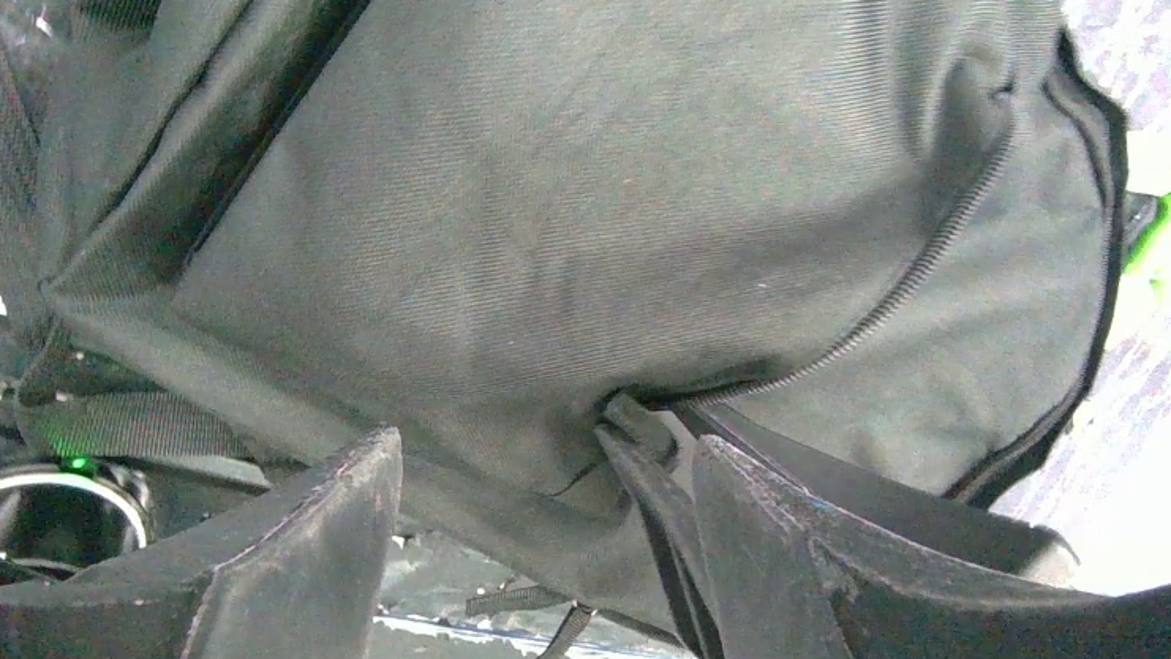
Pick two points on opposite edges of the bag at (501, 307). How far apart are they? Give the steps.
Actual size ≈ 46.2 cm
Opposite edges: (8, 307), (1110, 307)
Size in the image = 1110 - 8 = 1102 px
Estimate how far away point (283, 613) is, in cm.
8.3
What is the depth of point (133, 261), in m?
0.18
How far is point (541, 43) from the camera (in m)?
0.15
